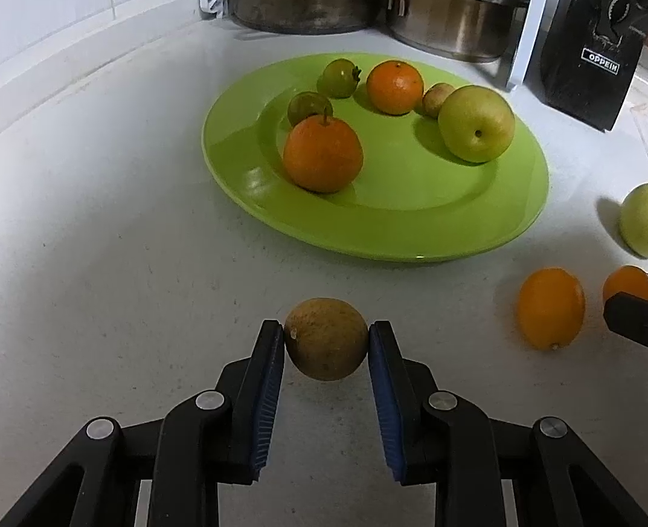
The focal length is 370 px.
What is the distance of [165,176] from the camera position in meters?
0.207

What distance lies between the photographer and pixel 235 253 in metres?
0.175

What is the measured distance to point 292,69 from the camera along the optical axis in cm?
26.3

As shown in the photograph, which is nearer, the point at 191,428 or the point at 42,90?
the point at 191,428

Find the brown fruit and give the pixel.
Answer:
(326, 338)

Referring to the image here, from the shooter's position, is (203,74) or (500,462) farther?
(203,74)

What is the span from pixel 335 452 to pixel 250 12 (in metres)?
0.435

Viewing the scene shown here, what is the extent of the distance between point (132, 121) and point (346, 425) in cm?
26.0

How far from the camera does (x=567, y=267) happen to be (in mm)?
178

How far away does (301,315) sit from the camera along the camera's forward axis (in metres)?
0.118

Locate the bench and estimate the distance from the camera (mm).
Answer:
(27, 310), 145 mm

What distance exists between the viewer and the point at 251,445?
0.068 meters

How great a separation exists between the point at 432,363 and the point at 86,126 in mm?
300

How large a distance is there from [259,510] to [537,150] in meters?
0.252

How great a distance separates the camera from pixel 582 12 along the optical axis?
0.728 feet

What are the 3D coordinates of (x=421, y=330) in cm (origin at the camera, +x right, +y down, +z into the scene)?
(4.2, 2.9, 15.4)

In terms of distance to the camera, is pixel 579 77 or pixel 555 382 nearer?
pixel 555 382

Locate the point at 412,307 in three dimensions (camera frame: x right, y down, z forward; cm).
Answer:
(3.9, 2.0, 16.1)

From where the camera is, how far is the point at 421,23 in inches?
12.94
